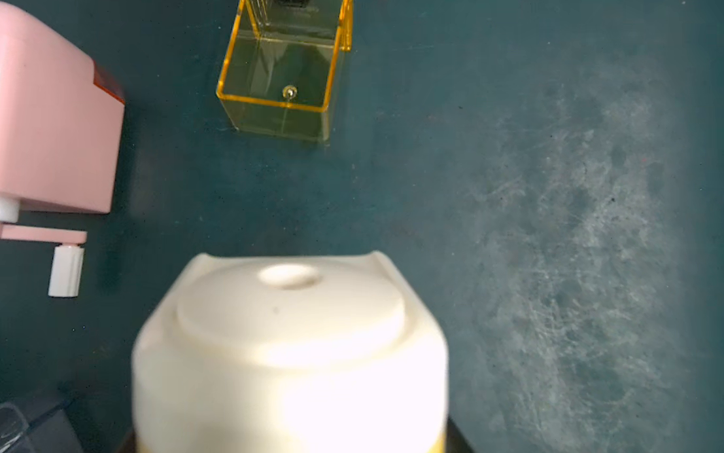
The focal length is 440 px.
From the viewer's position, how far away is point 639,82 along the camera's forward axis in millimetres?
197

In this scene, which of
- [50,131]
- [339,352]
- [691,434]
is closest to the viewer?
[339,352]

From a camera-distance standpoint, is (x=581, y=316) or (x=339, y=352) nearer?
(x=339, y=352)

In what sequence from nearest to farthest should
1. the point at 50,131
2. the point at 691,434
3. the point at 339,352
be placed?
the point at 339,352, the point at 50,131, the point at 691,434

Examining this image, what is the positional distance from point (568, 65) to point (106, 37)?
0.721 feet

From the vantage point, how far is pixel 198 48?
200 millimetres

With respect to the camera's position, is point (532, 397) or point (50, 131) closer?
point (50, 131)

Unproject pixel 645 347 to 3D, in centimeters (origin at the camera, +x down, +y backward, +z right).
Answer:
(4.1, -18.8, 10.5)

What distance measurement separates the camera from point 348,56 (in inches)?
7.83

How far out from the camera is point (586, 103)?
0.645 feet

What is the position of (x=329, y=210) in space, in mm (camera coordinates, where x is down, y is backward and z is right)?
(-8, -193, -16)

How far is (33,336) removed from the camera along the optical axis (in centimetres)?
18.8

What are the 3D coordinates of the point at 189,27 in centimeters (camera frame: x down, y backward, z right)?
(-9.3, -20.1, -8.6)

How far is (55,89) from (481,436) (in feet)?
0.662

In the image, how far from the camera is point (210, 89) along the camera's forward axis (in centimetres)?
19.8

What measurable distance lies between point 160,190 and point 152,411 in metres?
0.149

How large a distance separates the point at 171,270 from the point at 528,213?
15.5 cm

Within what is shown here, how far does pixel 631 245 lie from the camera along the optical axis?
0.628 ft

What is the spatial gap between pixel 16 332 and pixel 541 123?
0.250 metres

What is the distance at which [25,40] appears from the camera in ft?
0.424

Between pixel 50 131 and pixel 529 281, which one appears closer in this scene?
pixel 50 131

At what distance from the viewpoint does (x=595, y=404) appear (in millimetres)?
186

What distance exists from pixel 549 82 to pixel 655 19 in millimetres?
52
